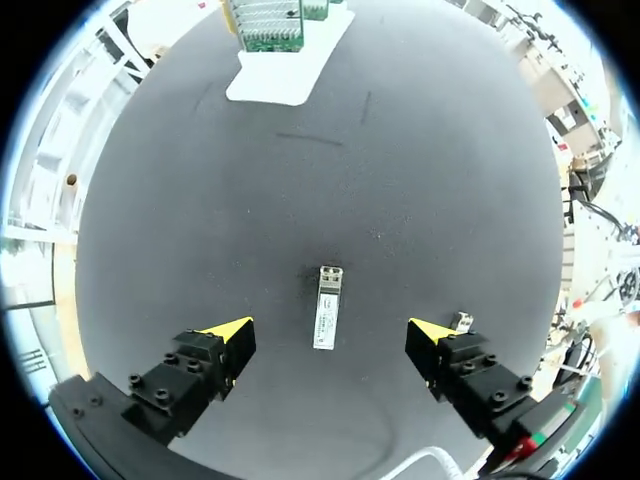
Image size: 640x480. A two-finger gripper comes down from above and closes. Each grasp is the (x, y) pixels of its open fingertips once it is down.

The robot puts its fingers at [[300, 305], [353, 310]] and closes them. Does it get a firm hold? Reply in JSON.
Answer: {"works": true}

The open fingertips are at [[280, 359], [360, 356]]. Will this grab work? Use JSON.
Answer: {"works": false, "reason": "misses"}

